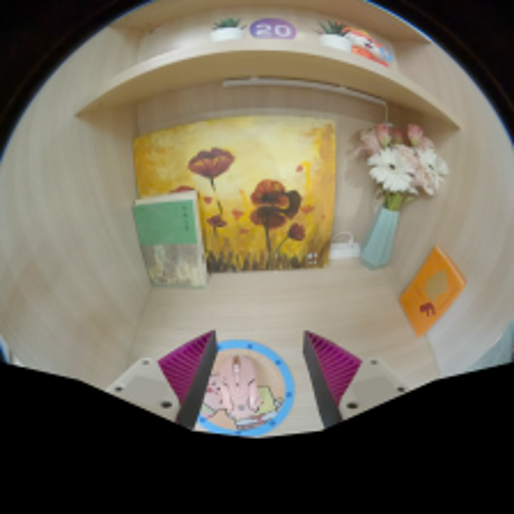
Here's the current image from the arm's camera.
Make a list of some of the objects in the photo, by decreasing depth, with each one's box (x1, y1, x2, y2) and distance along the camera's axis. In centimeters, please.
1. white power strip: [330, 232, 360, 259]; 58.0 cm
2. light blue vase: [360, 209, 399, 268]; 47.6 cm
3. green book: [133, 190, 207, 287]; 44.0 cm
4. yellow flower painting: [133, 115, 335, 271]; 43.9 cm
5. round blue mouse pad: [197, 340, 294, 436]; 32.5 cm
6. pink computer mouse: [220, 356, 262, 418]; 32.1 cm
7. artificial flower bouquet: [356, 124, 447, 211]; 30.6 cm

